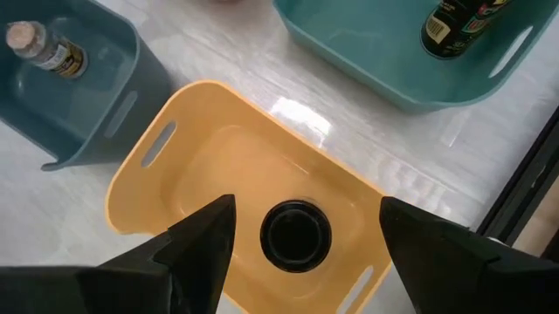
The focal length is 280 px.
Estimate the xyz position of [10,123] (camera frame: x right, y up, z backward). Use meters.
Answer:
(-0.263, 0.033, -0.270)

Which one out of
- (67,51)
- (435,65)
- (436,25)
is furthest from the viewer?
(67,51)

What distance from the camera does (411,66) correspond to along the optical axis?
0.278 meters

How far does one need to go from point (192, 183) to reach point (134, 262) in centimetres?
24.2

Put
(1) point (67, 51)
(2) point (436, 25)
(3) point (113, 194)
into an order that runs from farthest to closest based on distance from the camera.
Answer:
(1) point (67, 51)
(2) point (436, 25)
(3) point (113, 194)

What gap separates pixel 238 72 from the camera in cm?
30.5

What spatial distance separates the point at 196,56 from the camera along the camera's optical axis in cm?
31.4

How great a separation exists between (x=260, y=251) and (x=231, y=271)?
33mm

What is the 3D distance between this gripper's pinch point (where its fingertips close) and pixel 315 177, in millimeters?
163

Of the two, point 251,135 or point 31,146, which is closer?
point 251,135

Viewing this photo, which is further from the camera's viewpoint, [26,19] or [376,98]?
[26,19]

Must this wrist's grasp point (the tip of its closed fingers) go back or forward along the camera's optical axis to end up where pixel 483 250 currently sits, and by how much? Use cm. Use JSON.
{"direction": "back", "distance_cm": 4.6}

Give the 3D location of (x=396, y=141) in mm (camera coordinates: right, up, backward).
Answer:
(110, 16, -275)

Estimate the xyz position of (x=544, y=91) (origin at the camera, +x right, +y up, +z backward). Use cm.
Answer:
(24.6, 6.3, -26.3)

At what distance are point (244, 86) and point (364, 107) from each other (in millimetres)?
127

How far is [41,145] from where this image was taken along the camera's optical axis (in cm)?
26.2

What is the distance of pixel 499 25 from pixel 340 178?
20.3 centimetres

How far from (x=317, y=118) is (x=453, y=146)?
13.2 cm

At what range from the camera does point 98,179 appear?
31.1 cm

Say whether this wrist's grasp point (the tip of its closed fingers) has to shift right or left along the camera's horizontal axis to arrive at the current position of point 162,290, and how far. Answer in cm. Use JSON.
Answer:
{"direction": "left", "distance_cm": 3.4}

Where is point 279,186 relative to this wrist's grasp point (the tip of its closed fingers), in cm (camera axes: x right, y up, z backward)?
(-1.4, -0.9, -17.0)

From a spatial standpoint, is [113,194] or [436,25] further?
[436,25]

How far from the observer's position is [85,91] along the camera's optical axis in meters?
0.322

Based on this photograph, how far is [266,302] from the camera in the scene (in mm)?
249

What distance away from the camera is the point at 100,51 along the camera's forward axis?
32.5 cm

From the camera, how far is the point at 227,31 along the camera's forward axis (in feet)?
1.026

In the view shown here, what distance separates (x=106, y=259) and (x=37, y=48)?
22.5cm
